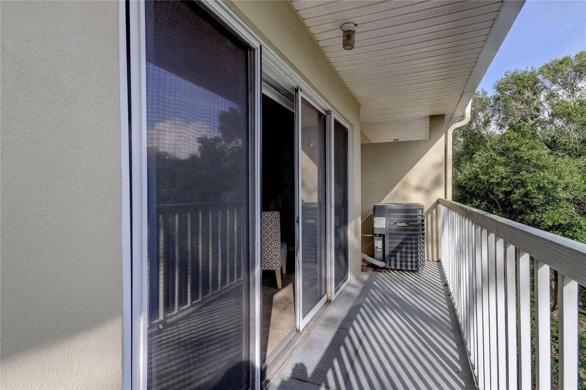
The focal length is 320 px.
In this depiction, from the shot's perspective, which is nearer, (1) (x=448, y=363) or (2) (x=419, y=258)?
(1) (x=448, y=363)

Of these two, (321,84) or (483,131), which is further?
(483,131)

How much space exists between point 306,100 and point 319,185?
81 centimetres

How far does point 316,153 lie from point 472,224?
4.67ft

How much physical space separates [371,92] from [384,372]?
10.2 ft

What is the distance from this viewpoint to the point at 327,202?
10.8ft

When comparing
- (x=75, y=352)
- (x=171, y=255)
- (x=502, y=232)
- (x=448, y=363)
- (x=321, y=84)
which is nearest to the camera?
(x=75, y=352)

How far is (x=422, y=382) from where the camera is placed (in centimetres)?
200

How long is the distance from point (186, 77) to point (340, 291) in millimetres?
3091

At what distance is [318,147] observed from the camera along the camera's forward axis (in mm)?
3062

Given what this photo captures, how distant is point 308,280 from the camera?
2824 millimetres

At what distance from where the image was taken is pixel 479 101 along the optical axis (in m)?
20.2

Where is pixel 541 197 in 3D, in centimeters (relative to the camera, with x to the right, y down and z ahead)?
(938, 8, 1204)

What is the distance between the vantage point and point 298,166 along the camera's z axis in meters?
2.63

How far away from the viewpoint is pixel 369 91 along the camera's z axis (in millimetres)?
3957

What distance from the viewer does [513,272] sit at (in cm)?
141

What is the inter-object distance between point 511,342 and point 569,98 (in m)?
19.1

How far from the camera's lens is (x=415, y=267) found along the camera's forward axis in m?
4.64

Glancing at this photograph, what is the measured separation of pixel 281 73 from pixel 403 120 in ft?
12.9

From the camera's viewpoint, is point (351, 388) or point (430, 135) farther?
point (430, 135)

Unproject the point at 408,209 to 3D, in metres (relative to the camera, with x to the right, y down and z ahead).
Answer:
(1.71, 0.21, 4.71)

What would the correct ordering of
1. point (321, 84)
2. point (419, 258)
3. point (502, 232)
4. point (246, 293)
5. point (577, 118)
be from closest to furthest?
point (502, 232) < point (246, 293) < point (321, 84) < point (419, 258) < point (577, 118)

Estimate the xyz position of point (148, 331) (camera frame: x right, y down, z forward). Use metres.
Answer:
(-0.49, 0.47, 1.09)
